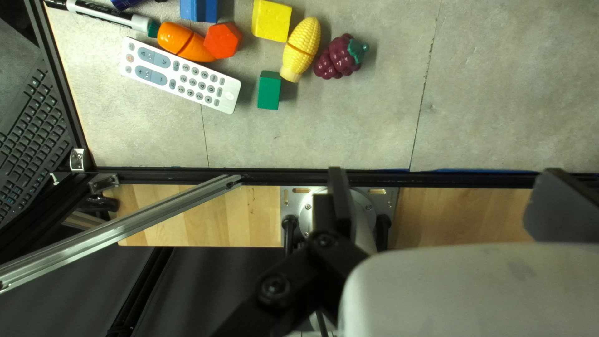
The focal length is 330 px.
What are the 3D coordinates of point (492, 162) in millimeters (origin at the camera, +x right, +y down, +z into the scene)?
(293, -9, 505)

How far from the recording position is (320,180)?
1.670 ft

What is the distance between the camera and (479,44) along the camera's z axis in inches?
16.71

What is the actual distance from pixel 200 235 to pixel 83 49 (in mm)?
324

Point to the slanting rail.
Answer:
[124, 229]

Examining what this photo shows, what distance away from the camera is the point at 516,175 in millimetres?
510

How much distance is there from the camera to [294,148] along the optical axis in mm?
494

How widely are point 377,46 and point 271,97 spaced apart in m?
0.15

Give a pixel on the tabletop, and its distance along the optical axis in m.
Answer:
(499,93), 0.454 m

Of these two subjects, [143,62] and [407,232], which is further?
[407,232]

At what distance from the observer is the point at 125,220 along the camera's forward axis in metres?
0.39

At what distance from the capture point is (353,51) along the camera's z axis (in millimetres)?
385

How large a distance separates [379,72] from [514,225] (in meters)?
0.37

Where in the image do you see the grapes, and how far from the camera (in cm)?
(337, 59), 39.2 cm

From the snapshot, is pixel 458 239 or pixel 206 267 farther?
pixel 206 267

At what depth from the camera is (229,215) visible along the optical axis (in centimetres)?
55.5

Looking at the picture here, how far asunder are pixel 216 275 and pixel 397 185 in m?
0.78

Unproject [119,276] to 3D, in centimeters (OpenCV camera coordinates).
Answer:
(-56.7, 34.3, 105.4)

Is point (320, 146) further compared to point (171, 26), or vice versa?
point (320, 146)

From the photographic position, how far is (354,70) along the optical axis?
0.40 meters
